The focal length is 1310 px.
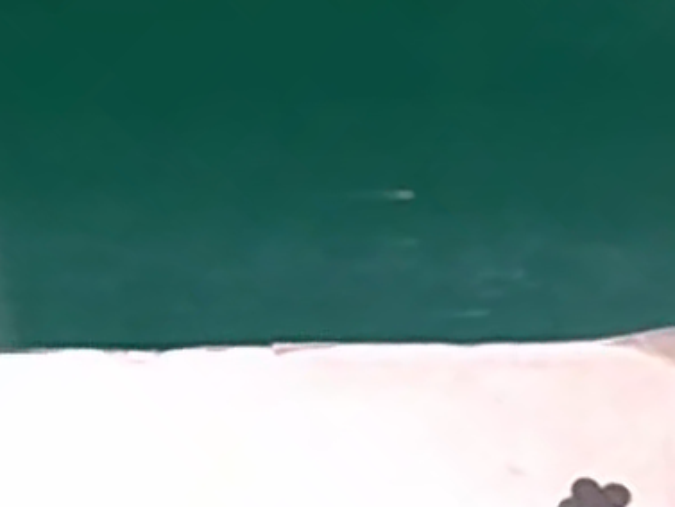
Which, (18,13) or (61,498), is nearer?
(61,498)

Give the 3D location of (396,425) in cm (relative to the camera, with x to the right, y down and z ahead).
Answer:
(2.2, 6.5, 49.5)

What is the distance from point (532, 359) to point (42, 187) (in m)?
0.629

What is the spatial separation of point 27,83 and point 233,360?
536mm

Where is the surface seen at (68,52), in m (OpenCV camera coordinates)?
(-0.196, -0.147, 0.974)

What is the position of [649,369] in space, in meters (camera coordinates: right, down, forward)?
(0.124, 0.047, 0.513)

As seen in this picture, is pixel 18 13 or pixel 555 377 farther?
pixel 18 13

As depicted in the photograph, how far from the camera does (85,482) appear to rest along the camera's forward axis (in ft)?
1.562

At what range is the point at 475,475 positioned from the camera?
0.475 meters

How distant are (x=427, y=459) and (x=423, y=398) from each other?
0.106ft

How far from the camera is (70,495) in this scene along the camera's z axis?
0.473 m

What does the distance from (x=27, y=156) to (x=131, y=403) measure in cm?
57.8

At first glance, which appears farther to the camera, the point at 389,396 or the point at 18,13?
the point at 18,13

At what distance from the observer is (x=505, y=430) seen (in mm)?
493

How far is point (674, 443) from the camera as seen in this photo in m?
0.482

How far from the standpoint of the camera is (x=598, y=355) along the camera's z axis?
0.522 metres

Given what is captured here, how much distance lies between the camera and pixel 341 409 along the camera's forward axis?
0.501 m

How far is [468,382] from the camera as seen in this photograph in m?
0.515

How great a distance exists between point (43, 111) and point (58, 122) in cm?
1.3

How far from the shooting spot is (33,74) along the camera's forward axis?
989 mm

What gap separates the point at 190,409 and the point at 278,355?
4.3 cm
